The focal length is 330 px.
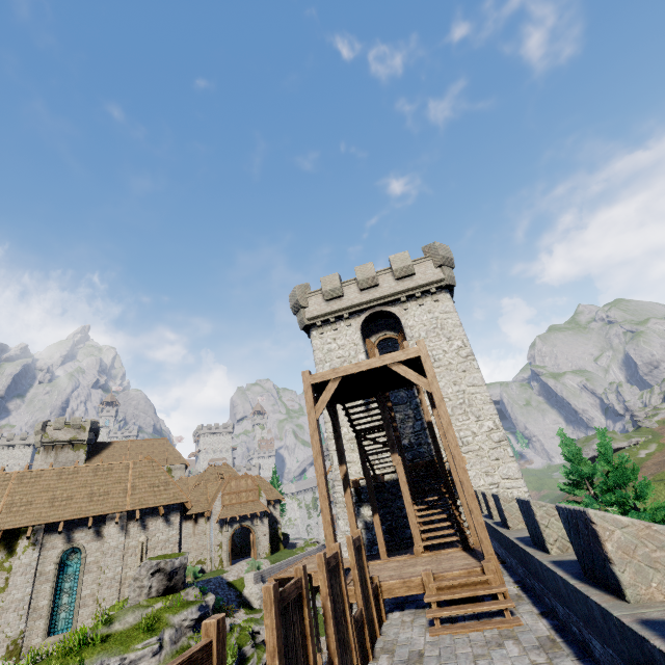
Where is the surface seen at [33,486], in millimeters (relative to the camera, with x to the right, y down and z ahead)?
(-17618, 9100, 19609)

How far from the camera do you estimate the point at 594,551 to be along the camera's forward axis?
4.40 meters

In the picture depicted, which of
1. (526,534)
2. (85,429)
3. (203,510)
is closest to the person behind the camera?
(526,534)

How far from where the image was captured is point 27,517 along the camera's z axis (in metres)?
18.1

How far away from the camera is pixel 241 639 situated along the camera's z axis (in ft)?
60.4

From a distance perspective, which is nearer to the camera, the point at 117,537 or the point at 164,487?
the point at 117,537

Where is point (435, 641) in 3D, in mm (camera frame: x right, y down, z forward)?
(1982, 5927, 6375)

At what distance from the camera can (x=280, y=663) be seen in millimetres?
3365

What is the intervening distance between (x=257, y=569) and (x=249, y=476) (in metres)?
11.7

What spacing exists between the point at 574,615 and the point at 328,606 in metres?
3.82

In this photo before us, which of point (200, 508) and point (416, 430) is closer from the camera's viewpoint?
point (416, 430)

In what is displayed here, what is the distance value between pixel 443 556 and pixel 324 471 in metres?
4.52

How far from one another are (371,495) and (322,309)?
12932 millimetres

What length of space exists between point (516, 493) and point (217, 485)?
122ft

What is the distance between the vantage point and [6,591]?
1675 cm

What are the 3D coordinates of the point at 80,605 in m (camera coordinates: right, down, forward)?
(-13.44, 14.55, 17.73)

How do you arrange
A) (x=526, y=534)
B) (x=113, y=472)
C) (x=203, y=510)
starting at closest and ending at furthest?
(x=526, y=534) → (x=113, y=472) → (x=203, y=510)

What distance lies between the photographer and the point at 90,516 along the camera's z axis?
19.2 meters

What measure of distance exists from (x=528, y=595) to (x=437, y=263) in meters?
18.1

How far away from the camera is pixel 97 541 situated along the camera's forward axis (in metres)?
19.2

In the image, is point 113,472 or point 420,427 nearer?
point 420,427

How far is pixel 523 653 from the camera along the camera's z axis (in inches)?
212

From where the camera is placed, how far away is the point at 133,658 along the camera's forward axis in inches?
527
